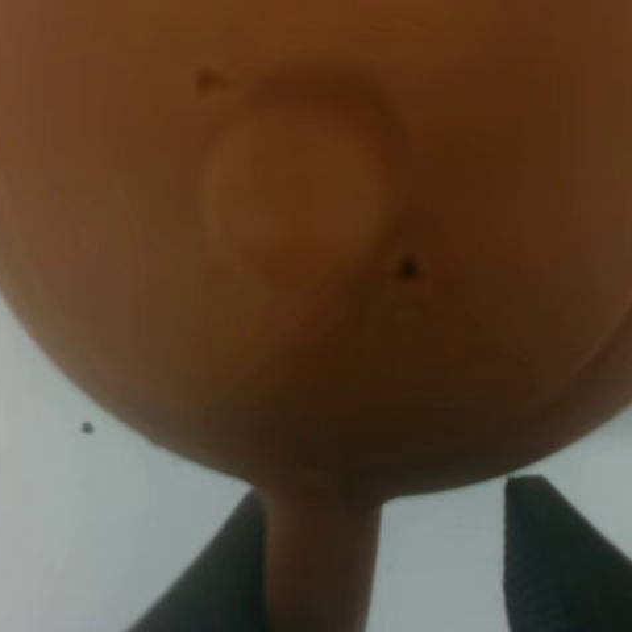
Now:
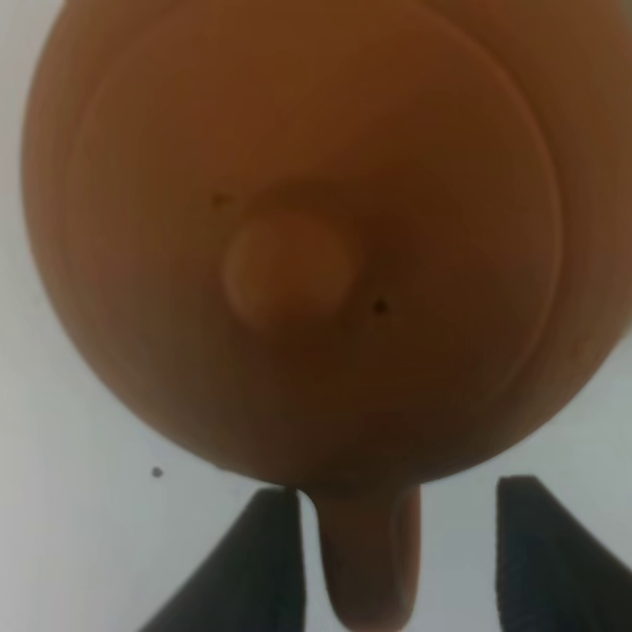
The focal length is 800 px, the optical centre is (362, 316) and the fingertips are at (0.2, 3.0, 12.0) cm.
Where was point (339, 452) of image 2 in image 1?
[322, 447]
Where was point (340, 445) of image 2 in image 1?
[325, 439]
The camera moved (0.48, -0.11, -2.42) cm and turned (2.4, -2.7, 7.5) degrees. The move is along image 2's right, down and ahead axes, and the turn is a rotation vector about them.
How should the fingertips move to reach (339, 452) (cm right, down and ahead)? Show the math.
Same point in image 1: (322, 447)
Lens distortion: small
Without the rotation = (322, 447) rotated by (-2.4, 2.7, -7.5) degrees = (379, 483)
Parallax in x = 379 − 339 = 40 px
Pixels from centre = 379 − 362 = 17 px
Depth = (focal length × move right − pixels from centre × move ahead) / parallax = (800 × 0.48 − 17 × (-2.42)) / 40 = (384 − (-41.14)) / 40 = 425.14 / 40 = 10.6 cm
Right of the camera = (x − centre x) × depth / focal length = (339 − 362) × 10.6 / 800 = -0.3 cm
Down from the camera = (y − centre y) × depth / focal length = (452 − 316) × 10.6 / 800 = 1.8 cm
Offset = (right, down, depth) − fingertips = (-0.3, 1.8, 10.6) − (0.2, 3.0, 12.0) = (-0.5, -1.2, -1.4) cm
Between the fingers? maybe
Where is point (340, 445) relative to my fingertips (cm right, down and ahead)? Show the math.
Same point in image 1: (325, 439)
Lens distortion: small
Without the rotation = (325, 439) rotated by (-2.4, 2.7, -7.5) degrees = (381, 475)
Parallax in x = 381 − 340 = 41 px
Pixels from centre = 381 − 362 = 19 px
Depth = (focal length × move right − pixels from centre × move ahead) / parallax = (800 × 0.48 − 19 × (-2.42)) / 41 = (384 − (-45.98)) / 41 = 429.98 / 41 = 10.5 cm
Right of the camera = (x − centre x) × depth / focal length = (340 − 362) × 10.5 / 800 = -0.3 cm
Down from the camera = (y − centre y) × depth / focal length = (445 − 316) × 10.5 / 800 = 1.7 cm
Offset = (right, down, depth) − fingertips = (-0.3, 1.7, 10.5) − (0.2, 3.0, 12.0) = (-0.5, -1.3, -1.5) cm
Between the fingers? maybe
